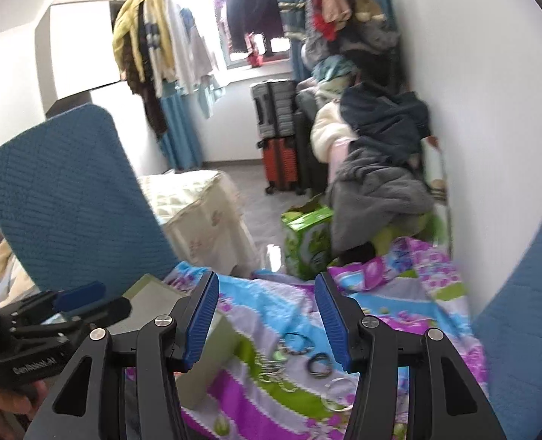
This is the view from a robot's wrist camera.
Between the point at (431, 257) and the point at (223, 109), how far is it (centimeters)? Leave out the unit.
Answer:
220
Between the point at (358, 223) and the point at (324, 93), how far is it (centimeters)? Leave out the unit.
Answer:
91
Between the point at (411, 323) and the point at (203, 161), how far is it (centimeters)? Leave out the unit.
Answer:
257
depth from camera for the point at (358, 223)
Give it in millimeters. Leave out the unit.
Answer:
626
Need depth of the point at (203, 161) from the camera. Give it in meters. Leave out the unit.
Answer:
2.53
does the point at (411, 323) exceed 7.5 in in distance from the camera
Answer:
yes
